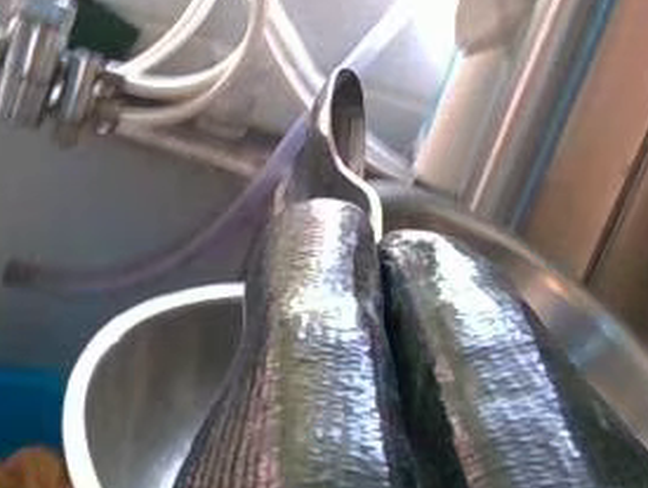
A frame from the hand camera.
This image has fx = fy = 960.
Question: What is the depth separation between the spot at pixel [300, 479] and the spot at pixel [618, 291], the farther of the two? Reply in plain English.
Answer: The difference in camera distance, the spot at pixel [618, 291] minus the spot at pixel [300, 479], is 28.9 centimeters.

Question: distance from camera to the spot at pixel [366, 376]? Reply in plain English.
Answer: The spot at pixel [366, 376] sits 6.6 centimeters from the camera.

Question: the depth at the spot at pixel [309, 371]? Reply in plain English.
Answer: The spot at pixel [309, 371] has a depth from the camera of 6.4 centimeters.

